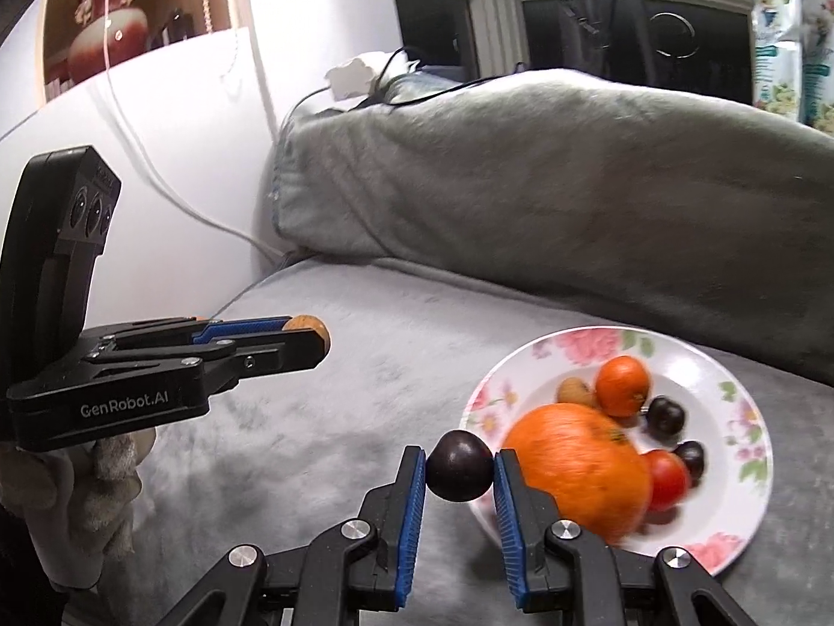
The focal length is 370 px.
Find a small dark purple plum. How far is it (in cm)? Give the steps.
Pixel: (459, 466)
Endpoints: (442, 498), (480, 439)
Span in the image = sqrt((480 - 442)**2 + (498 - 439)**2) = 70 px
True span ~ 2.4 cm
Depth = focal length * true span / span in the image = 370 * 2.4 / 70 = 12.7 cm
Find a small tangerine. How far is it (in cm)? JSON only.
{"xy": [623, 376], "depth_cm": 20.1}
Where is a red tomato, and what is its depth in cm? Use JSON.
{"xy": [669, 478], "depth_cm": 15.1}
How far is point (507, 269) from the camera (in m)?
0.34
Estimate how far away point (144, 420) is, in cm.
8.4
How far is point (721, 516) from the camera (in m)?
0.14
